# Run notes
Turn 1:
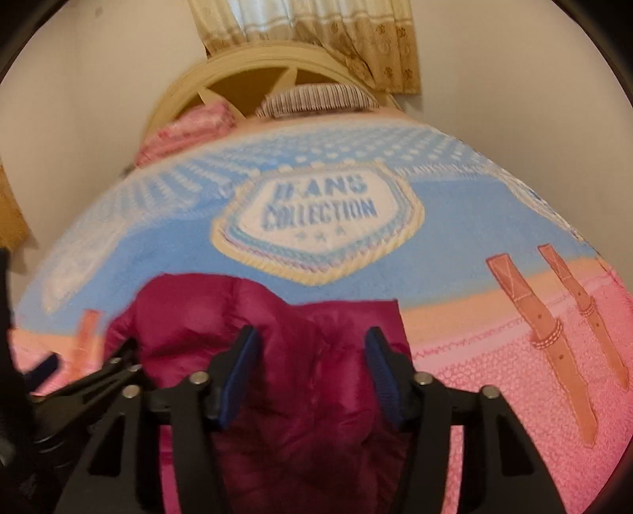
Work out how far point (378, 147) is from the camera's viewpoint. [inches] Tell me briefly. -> Point (378, 147) appears at a camera distance of 22.3 inches.
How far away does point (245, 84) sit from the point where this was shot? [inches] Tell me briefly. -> Point (245, 84) lies at roughly 46.4 inches from the camera.
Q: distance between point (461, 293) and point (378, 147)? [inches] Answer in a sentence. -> The direct distance between point (461, 293) and point (378, 147) works out to 19.3 inches.
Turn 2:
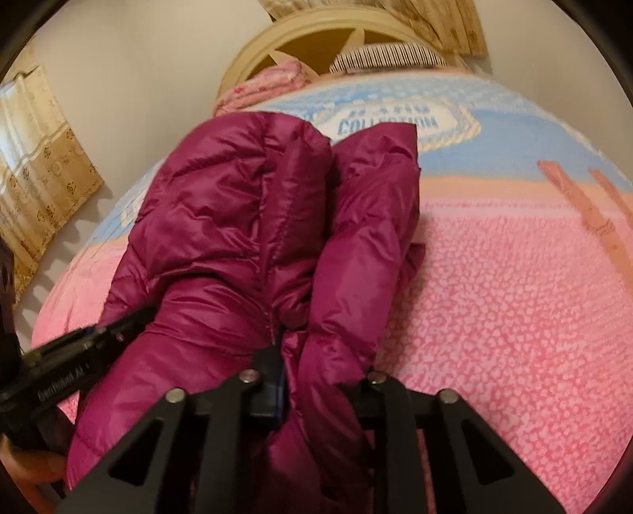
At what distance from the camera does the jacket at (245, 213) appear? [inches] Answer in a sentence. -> In camera coordinates, the jacket at (245, 213) has a depth of 5.0 inches.
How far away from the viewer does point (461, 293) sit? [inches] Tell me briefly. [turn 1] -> Point (461, 293) lies at roughly 8.7 inches from the camera.
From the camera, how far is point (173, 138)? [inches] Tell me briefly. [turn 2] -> The depth of point (173, 138) is 69.1 inches.
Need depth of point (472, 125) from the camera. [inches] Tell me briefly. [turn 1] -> Along the camera's viewing axis, point (472, 125) is 50.5 inches out.
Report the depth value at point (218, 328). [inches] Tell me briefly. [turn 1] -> The scene depth at point (218, 328) is 4.4 inches.
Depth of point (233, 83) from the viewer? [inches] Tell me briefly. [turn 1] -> Looking through the camera, point (233, 83) is about 45.6 inches away.
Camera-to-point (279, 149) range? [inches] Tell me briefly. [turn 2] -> Point (279, 149) appears at a camera distance of 5.3 inches.
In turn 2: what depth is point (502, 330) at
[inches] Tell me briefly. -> By my estimate, point (502, 330) is 4.0 inches from the camera.
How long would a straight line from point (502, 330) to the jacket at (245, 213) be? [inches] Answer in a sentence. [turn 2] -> The 3D distance between point (502, 330) and the jacket at (245, 213) comes to 6.3 inches.
